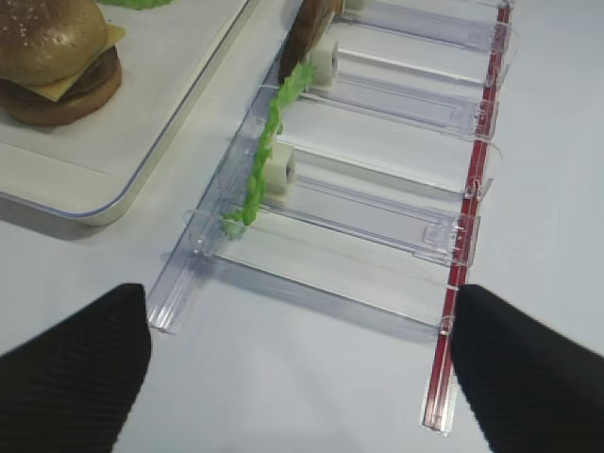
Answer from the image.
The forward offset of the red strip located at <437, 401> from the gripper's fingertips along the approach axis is 9.8 cm.
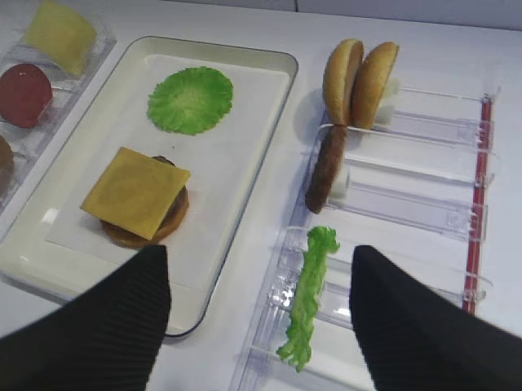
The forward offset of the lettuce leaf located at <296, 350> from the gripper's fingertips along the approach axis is 13.2 cm.
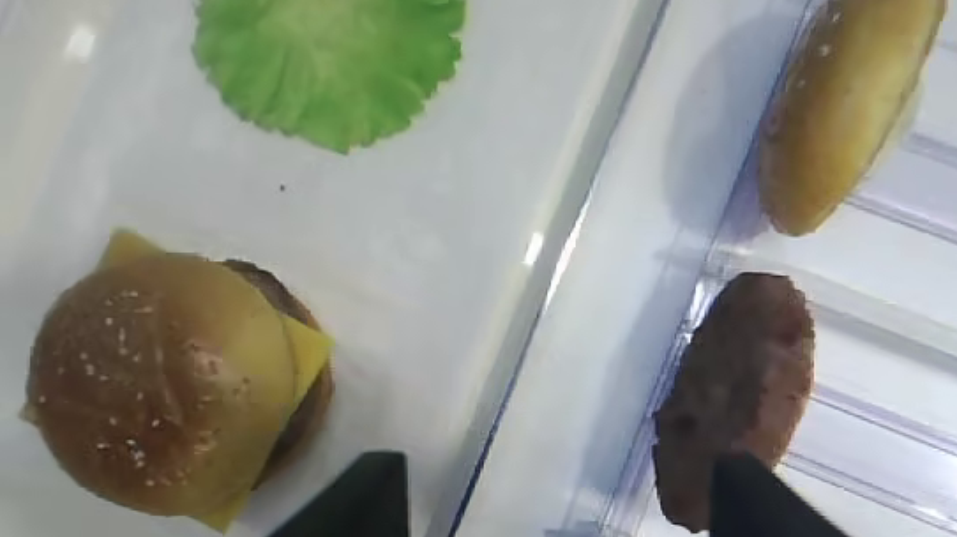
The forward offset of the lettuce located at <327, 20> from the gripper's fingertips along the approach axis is 28.2 cm.
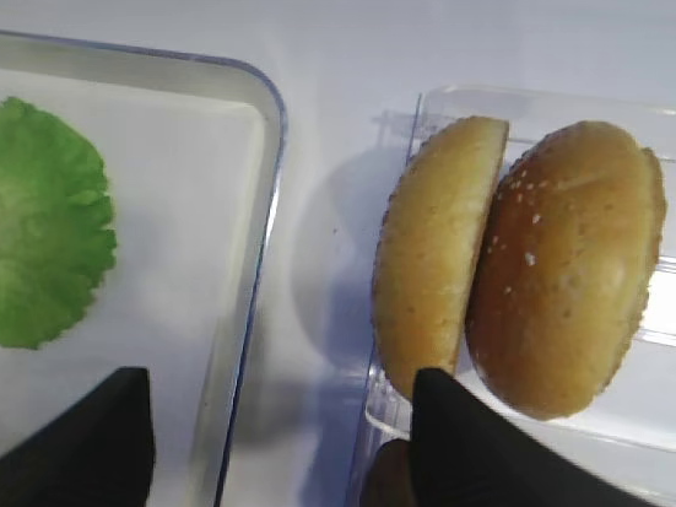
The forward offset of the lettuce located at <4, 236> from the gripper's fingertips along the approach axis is 17.2 cm.
